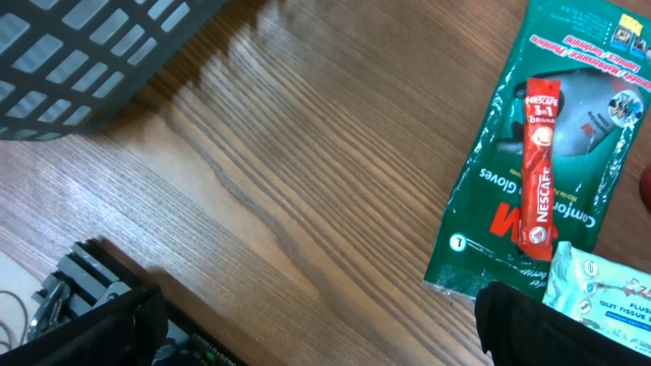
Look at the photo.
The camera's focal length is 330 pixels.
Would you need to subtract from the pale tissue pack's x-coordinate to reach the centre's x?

yes

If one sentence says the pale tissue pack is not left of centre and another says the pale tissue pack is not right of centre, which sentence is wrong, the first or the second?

the second

